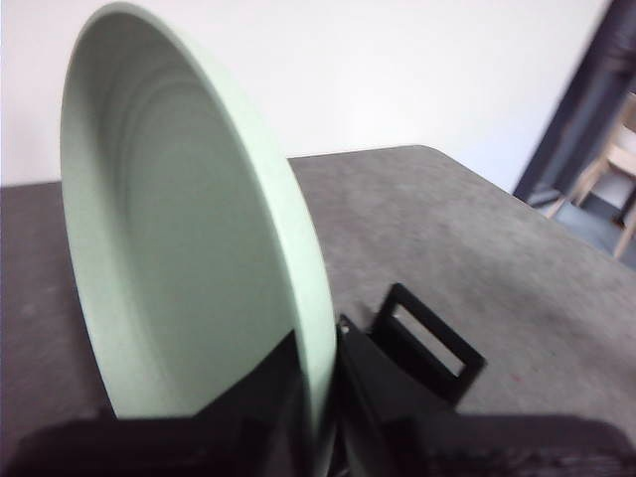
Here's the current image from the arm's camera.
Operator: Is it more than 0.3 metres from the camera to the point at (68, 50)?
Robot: Yes.
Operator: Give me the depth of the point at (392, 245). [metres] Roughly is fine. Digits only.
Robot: 0.71
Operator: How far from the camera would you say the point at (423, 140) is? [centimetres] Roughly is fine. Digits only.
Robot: 109
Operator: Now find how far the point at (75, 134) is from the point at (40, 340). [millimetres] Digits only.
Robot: 285
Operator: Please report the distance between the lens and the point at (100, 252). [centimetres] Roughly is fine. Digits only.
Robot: 24
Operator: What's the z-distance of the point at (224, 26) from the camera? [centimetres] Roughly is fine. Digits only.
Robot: 63
